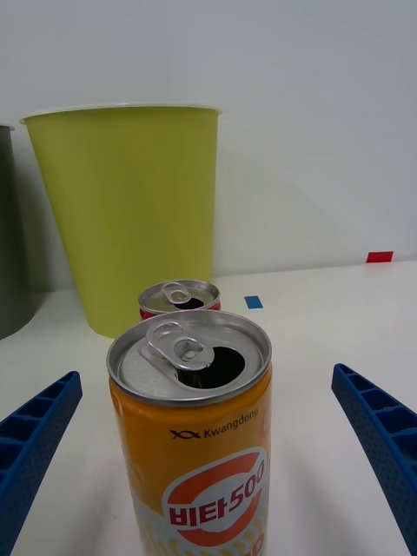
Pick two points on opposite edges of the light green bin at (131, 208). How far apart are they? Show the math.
Physical size ≈ 17.0 cm
Edges: (59, 230), (214, 186)
Apparent size = √((214 - 59)² + (230 - 186)²) = 161 px
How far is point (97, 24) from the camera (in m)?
0.401
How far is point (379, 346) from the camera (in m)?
0.339
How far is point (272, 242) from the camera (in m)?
0.535
